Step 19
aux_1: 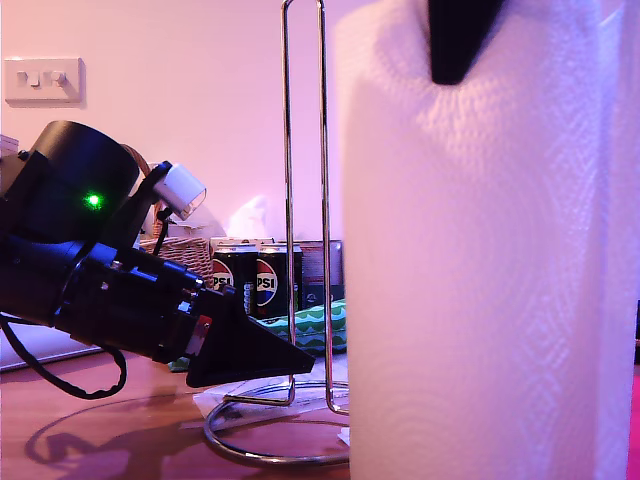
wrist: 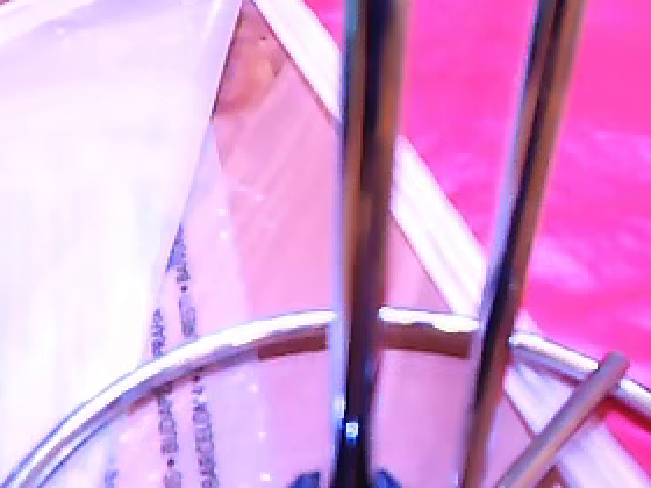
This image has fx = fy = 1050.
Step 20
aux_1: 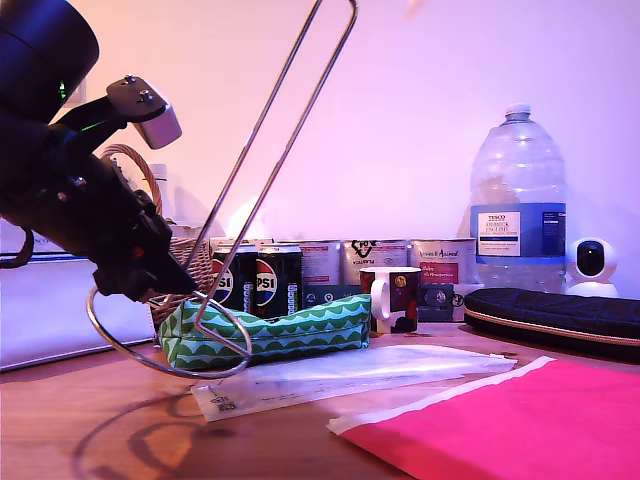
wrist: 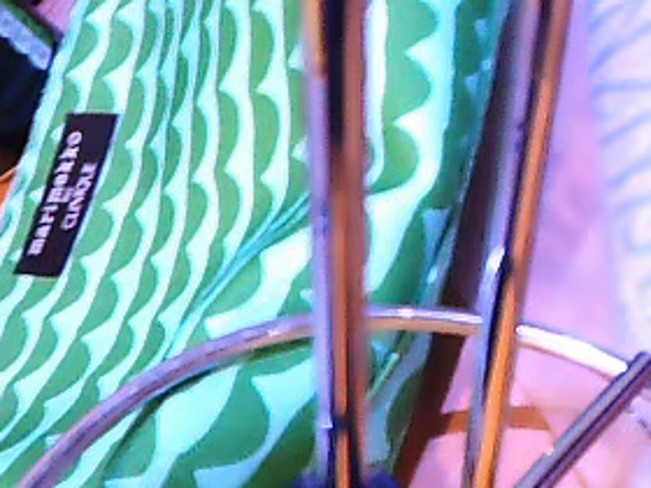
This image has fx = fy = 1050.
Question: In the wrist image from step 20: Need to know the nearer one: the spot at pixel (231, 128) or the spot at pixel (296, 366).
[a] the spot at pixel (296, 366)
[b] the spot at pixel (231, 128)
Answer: a

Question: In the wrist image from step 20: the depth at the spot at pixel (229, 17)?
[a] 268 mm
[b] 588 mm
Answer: a

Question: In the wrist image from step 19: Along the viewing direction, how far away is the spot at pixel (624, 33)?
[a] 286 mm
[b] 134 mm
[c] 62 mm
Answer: a

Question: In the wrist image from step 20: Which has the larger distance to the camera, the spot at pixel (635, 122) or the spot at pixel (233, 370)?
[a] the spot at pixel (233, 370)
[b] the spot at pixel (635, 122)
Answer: b

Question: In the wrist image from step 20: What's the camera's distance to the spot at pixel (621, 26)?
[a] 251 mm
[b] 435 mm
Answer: a

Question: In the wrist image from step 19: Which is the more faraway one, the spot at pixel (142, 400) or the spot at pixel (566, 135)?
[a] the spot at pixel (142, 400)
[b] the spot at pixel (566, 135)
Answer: b

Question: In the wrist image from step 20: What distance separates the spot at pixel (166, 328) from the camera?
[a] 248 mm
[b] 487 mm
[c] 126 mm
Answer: a

